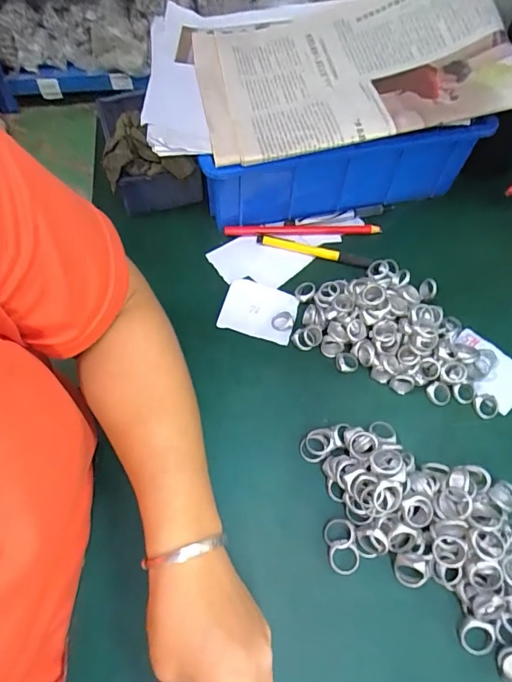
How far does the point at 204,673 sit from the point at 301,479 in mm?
165

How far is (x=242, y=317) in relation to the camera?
422 millimetres

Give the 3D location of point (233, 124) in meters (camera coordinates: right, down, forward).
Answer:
(-0.024, -0.212, 0.444)

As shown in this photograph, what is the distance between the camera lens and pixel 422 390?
1.264 ft

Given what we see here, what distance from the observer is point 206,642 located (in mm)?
209

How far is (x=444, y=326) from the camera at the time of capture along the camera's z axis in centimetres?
40.3

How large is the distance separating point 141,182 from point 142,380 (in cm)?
27.1

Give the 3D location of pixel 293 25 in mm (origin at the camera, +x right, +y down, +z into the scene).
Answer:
(41, -361, 534)

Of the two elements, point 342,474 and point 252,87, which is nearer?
point 342,474

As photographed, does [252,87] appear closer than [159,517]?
No

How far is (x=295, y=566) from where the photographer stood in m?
0.30

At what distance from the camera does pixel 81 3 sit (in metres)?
2.23

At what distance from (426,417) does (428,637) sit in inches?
6.76

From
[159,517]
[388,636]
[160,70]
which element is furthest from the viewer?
[160,70]

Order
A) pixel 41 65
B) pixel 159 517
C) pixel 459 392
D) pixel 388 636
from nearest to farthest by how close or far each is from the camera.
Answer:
1. pixel 159 517
2. pixel 388 636
3. pixel 459 392
4. pixel 41 65

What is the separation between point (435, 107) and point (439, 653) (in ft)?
1.46

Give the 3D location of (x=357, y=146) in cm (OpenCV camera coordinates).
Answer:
(9.3, -17.7, 41.9)

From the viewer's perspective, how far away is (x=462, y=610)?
0.29 m

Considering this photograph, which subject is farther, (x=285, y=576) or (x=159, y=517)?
(x=285, y=576)

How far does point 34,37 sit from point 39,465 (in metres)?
2.60

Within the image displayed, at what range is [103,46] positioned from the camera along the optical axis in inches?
88.43

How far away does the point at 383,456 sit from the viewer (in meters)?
0.33

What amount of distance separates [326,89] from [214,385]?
323 millimetres
